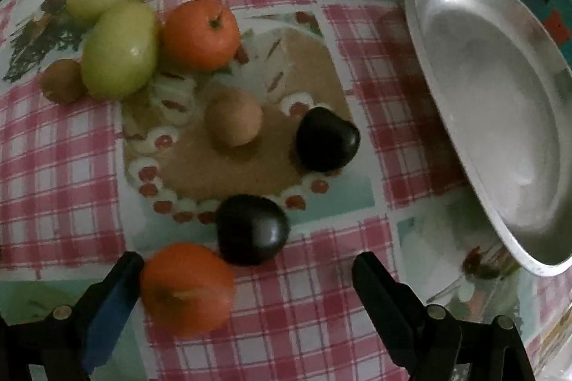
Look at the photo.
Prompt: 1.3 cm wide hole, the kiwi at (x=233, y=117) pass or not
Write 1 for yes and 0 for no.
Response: 0

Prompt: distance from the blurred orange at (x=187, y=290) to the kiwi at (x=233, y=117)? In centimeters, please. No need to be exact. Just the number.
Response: 7

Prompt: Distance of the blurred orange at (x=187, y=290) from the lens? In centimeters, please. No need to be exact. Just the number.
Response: 9

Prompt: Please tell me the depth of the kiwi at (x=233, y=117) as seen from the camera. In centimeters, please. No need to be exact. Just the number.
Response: 11

